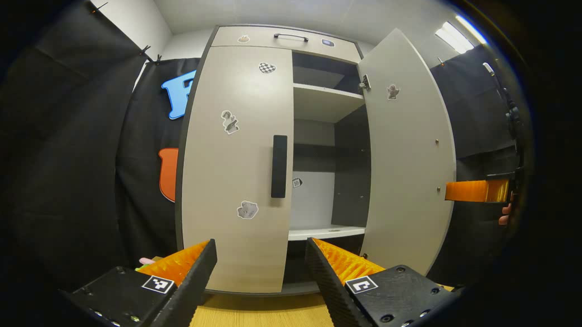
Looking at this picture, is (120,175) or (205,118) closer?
(205,118)

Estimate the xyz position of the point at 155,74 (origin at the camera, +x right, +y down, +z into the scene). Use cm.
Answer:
(-74.5, -58.7, 68.2)

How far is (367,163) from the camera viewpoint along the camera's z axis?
0.492 meters

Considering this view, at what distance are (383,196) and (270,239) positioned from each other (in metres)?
0.295

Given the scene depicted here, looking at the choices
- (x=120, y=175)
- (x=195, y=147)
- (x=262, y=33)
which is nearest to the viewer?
(x=195, y=147)

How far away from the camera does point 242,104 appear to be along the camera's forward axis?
0.373 metres

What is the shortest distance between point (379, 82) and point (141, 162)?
3.261 ft

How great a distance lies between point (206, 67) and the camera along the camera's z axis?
0.360 m

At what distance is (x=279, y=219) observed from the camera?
0.371 metres

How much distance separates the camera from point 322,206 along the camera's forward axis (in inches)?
28.20

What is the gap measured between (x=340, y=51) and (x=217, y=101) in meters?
0.442

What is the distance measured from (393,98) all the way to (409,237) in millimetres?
351

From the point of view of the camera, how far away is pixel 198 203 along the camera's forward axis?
332 mm

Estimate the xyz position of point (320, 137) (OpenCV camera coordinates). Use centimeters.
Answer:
(12.3, -11.9, 72.0)

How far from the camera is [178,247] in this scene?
1.002ft

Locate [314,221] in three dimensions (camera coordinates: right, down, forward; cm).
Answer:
(10.3, 27.0, 70.6)

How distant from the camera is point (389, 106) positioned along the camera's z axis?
371mm

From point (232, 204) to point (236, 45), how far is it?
0.485m

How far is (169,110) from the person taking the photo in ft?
2.346

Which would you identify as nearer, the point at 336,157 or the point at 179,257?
the point at 179,257

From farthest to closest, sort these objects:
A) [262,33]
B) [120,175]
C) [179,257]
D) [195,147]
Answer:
[120,175] > [262,33] > [195,147] > [179,257]

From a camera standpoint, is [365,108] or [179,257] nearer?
[179,257]

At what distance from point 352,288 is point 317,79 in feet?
2.290
